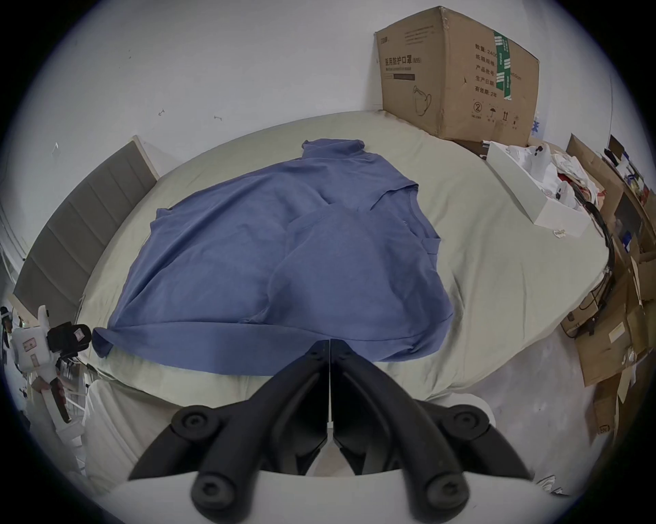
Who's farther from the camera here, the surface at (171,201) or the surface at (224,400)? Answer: The surface at (171,201).
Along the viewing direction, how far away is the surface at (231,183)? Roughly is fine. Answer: 17 in.
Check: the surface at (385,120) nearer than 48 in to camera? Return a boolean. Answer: True
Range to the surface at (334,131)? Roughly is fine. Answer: 23 in.
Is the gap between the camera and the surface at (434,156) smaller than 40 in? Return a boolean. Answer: True
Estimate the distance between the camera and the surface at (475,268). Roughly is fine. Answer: 8 in.
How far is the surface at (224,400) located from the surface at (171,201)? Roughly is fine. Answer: 26 in.
